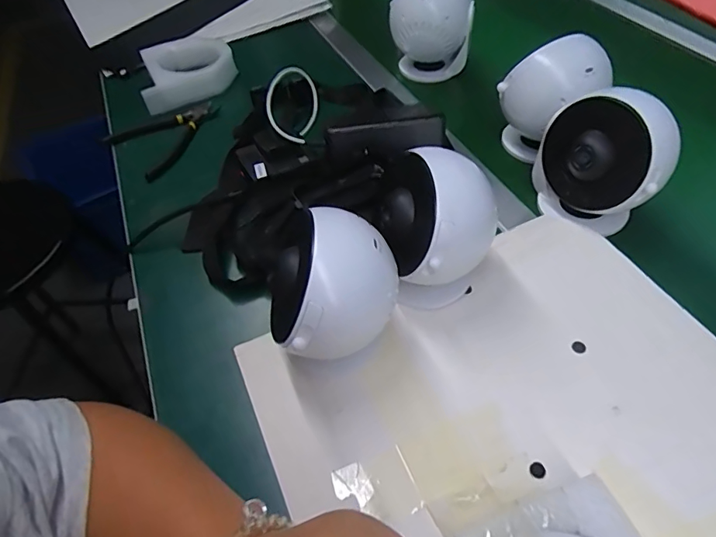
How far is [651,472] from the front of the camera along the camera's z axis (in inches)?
12.44

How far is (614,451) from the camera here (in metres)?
0.33

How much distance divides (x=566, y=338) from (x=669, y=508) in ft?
0.42

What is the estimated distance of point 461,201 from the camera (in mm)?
342

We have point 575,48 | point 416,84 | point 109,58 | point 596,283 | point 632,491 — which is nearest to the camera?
point 632,491

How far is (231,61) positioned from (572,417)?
629 mm

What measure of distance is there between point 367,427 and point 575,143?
1.006ft

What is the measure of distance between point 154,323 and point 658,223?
102.7cm

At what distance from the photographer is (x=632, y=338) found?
0.38m

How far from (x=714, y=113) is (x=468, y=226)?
2.852 feet

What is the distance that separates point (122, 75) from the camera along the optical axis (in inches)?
28.17

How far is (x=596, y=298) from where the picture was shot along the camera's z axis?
0.40m

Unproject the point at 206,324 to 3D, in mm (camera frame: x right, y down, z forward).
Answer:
(-139, 52, 433)

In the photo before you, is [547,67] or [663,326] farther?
[547,67]

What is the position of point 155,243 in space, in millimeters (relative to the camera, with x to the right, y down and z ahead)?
(-208, -26, 485)

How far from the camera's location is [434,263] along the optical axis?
13.50 inches

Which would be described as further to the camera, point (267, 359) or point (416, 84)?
point (416, 84)

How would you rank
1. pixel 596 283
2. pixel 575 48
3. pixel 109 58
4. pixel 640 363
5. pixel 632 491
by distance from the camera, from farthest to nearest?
pixel 109 58 → pixel 575 48 → pixel 596 283 → pixel 640 363 → pixel 632 491

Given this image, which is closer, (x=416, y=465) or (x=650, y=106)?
(x=416, y=465)

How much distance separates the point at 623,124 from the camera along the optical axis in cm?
39.1

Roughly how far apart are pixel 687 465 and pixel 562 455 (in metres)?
0.08

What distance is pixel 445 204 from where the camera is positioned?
333 mm

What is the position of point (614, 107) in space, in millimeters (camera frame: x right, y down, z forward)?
(215, -135, 395)
